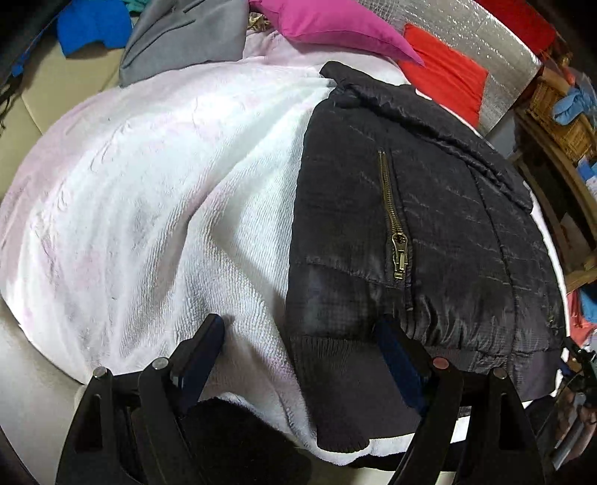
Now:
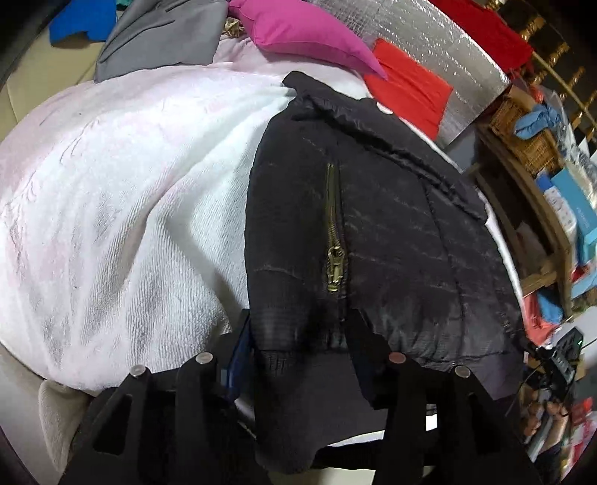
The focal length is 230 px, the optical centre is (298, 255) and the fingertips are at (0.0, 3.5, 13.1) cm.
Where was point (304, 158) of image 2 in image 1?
[354, 146]
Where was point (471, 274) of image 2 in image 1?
[522, 266]
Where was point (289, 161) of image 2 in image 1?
[338, 150]
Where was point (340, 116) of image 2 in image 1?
[384, 104]
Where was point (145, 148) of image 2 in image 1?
[181, 148]
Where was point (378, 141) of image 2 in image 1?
[424, 129]
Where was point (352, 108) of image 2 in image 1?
[394, 96]
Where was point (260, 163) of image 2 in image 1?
[308, 154]
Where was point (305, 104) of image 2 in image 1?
[347, 93]
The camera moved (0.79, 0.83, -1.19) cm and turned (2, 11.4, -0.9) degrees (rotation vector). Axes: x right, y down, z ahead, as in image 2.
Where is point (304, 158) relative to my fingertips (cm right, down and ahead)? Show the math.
In image 1: (354, 146)
Lens distortion: too large to triangulate
Depth by eye ~ 19.6 cm
Right of the camera ~ 0.5 cm
Down from the camera ~ -8.9 cm
From the fingertips = (right, down, depth) - fingertips = (0.5, -8.9, 19.6) - (0.0, 3.5, 13.1) = (0.5, -12.4, 6.5) cm
Between the fingers? no
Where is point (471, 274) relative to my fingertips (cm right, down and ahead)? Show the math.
In image 1: (522, 266)
Lens distortion: too large to triangulate
Depth by eye ~ 23.2 cm
Right of the camera ~ 22.1 cm
Down from the camera ~ 2.5 cm
From the fingertips = (right, down, depth) - fingertips = (22.1, 2.5, 23.2) - (0.0, 3.5, 13.1) = (22.1, -1.0, 10.1) cm
Between the fingers? no
